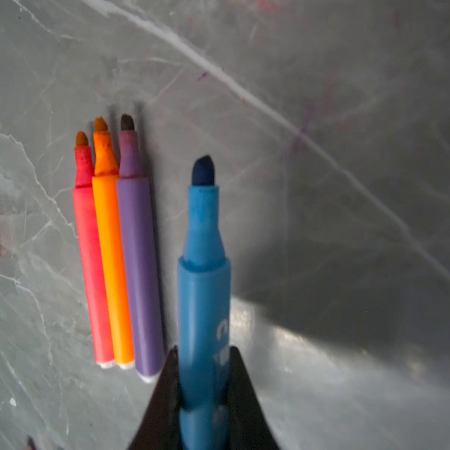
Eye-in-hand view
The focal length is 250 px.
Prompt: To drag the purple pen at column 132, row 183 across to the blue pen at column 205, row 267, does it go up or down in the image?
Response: down

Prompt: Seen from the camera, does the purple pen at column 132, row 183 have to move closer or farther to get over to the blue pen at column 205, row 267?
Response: closer

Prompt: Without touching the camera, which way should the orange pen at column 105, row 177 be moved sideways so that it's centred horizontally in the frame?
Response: right

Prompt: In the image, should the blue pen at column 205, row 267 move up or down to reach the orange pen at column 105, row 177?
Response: up

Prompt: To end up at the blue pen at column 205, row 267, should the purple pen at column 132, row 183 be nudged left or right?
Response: right

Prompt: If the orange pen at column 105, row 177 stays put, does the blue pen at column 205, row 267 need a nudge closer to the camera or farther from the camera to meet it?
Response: farther

